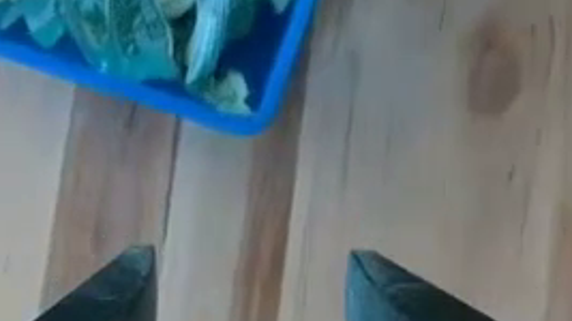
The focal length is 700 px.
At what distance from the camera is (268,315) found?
0.810 ft

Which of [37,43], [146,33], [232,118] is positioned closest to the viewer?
[232,118]

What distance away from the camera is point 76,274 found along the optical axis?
0.251 metres

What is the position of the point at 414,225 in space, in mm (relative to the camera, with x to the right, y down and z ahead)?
(44, 23, 251)

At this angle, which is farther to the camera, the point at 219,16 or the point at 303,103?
the point at 303,103

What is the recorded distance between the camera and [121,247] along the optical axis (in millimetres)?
252

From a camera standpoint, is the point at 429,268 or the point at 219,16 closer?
the point at 219,16

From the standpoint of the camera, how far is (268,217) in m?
0.252

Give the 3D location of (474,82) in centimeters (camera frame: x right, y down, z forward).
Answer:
(6.6, -2.8, 25.8)

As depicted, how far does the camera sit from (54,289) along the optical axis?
0.821ft

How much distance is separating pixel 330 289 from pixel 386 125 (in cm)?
6.2

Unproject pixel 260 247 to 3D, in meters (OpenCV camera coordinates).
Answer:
(-0.010, 0.031, 0.251)

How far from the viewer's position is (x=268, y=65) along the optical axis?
0.780 ft

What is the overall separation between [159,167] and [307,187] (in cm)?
5.5

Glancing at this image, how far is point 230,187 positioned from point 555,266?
115 mm

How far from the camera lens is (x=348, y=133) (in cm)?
25.6

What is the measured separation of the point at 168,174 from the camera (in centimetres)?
25.6

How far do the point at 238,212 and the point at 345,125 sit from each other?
50mm

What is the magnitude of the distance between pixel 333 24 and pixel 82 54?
9.4 centimetres

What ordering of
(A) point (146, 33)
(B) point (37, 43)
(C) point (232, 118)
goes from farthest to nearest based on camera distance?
1. (B) point (37, 43)
2. (A) point (146, 33)
3. (C) point (232, 118)

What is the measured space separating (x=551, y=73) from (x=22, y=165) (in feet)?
0.646

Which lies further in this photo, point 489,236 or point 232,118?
point 489,236

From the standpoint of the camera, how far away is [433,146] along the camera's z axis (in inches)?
10.03
